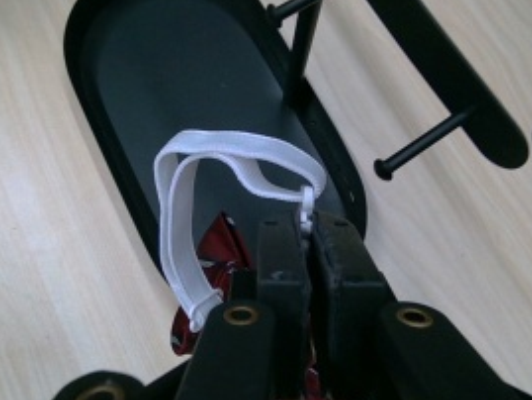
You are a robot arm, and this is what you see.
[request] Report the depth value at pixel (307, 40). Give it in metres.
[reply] 0.259 m
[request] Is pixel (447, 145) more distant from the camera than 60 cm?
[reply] no
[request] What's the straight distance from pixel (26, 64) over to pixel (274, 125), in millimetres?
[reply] 204 mm
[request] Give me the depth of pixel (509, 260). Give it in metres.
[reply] 0.328 m
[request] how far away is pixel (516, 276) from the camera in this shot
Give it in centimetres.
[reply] 32.6 cm
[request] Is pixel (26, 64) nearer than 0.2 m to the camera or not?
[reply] no
